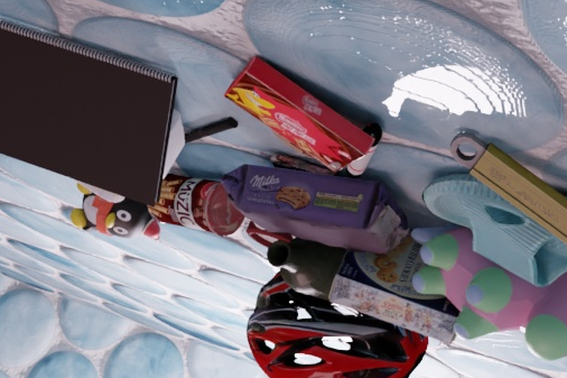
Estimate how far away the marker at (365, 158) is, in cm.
99.9
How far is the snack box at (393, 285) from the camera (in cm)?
116.9
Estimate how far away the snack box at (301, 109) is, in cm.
95.5
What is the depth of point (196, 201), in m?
1.315
